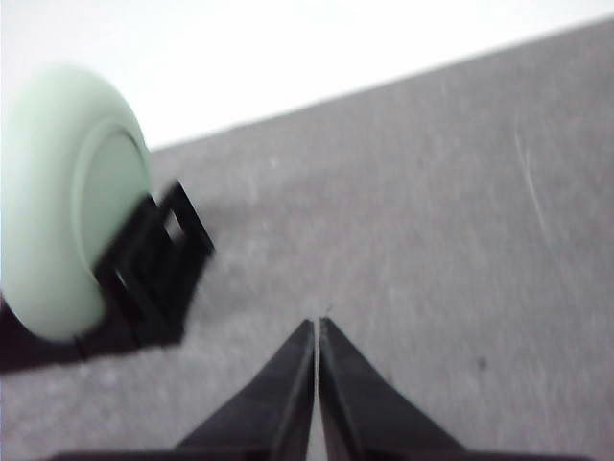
Operator: Give the depth of pixel (598,22) relative to the camera. Roughly is fine. Write numbers in words.
Robot: six hundred twenty-nine millimetres
Operator: Where along the depth axis is pixel (569,412), counting from the camera? Roughly is fine. Write numbers in words.
Robot: two hundred thirteen millimetres
Operator: Where along the depth axis is pixel (381,195), counting from the camera? Roughly is fine. Write numbers in words.
Robot: four hundred twenty-five millimetres
Operator: Which is the closer of the two, pixel (307,207) or pixel (497,196)?
Robot: pixel (497,196)
Operator: Find the real distance, not the image one, between pixel (307,207) and pixel (294,338). Roughly is fine. Write numbers in words.
Robot: three hundred forty-three millimetres
Operator: Estimate the true distance between pixel (381,195) and pixel (502,191). Roughly is fine. Write numbers in words.
Robot: one hundred nine millimetres
Operator: What's the distance to pixel (294,338) from the camera position? Roughly is fine. Write numbers in words.
Robot: one hundred nine millimetres
